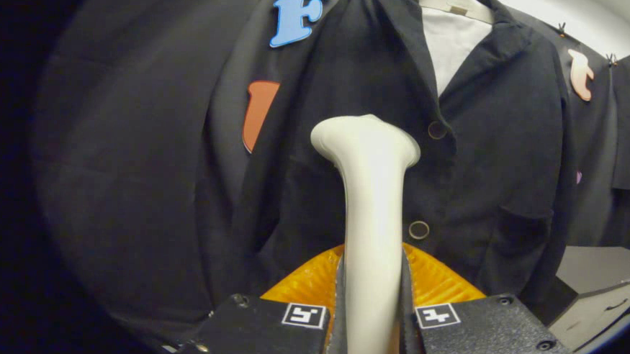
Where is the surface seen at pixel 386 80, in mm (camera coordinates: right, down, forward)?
(75, -123, 227)

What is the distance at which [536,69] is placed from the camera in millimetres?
172

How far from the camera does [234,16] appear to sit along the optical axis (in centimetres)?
60.9

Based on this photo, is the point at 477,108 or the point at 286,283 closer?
the point at 286,283

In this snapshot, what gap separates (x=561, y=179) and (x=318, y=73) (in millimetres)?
391

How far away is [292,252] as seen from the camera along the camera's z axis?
25.5 centimetres

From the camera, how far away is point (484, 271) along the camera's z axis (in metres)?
0.191

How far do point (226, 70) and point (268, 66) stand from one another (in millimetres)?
159

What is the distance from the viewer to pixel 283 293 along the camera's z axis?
91 mm

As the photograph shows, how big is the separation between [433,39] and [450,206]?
0.800ft

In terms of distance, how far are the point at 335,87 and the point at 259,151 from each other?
0.129 meters

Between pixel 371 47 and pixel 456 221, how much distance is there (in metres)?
0.251

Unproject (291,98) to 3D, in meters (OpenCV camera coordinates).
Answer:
(-0.035, -0.113, 0.281)

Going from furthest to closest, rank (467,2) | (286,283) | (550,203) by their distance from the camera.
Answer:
(467,2) > (550,203) > (286,283)

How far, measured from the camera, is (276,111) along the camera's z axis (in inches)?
11.10

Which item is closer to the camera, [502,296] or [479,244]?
[502,296]

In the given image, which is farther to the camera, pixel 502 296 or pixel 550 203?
pixel 550 203

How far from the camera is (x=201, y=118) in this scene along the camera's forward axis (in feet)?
2.255

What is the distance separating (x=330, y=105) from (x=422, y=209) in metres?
0.164

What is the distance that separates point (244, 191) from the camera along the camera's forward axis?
297 millimetres

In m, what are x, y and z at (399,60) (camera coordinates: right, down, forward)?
(0.088, -0.151, 0.217)

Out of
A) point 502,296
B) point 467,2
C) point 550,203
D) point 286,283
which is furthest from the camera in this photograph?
point 467,2

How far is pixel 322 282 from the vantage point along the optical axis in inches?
3.98
